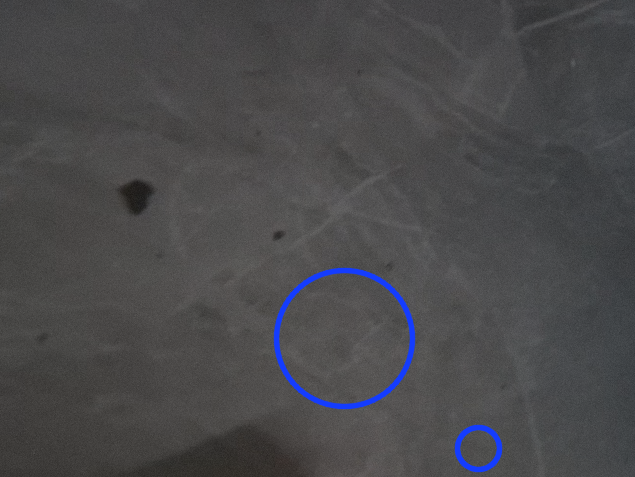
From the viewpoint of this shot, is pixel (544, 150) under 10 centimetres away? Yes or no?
No.
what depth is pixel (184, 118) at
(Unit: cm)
Approximately 14.7 centimetres.
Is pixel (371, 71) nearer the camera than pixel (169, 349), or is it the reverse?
Pixel (169, 349).
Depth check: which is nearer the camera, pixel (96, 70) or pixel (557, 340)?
Pixel (96, 70).
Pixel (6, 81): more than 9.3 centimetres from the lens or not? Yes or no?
Yes.
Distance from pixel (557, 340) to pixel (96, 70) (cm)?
Approximately 12.9 centimetres.
